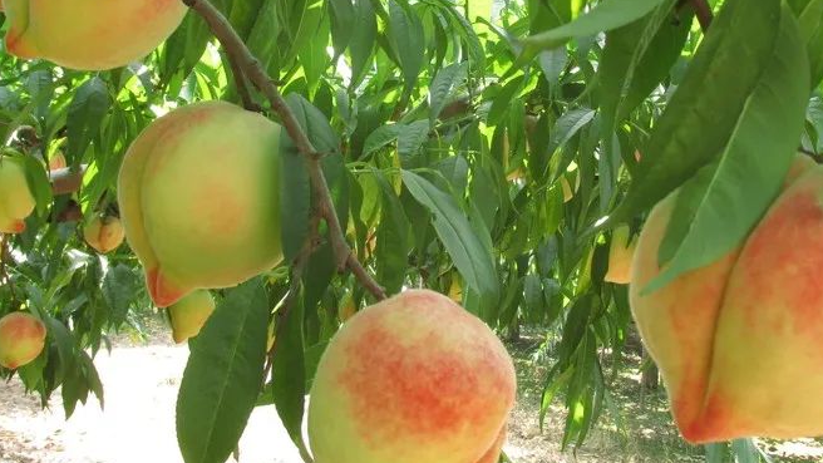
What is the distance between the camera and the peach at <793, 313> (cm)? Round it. 43
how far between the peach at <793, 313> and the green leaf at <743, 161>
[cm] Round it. 4
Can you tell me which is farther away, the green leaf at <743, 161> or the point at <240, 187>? point at <240, 187>
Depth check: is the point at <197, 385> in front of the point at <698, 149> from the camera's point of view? no
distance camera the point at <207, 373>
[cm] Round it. 54
